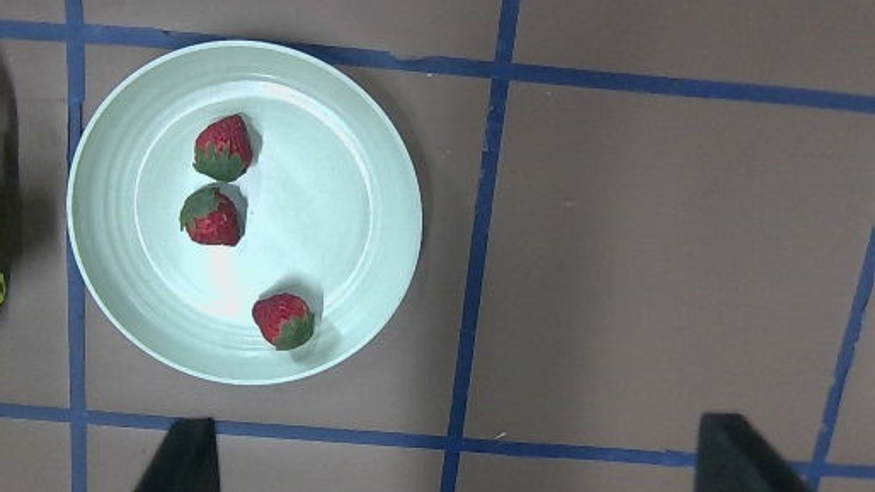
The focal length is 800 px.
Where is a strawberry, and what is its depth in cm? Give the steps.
Position in the image: (285, 317)
Opposite edges: (272, 295), (298, 345)
Size in pixels = sqrt((298 - 272)^2 + (345 - 295)^2) = 56 px
True size: about 3.3 cm
Distance = focal length * true size / size in pixels = 800 * 3.3 / 56 = 47.1 cm
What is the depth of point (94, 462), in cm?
50.4
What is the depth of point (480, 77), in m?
0.445
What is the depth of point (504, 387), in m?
0.495
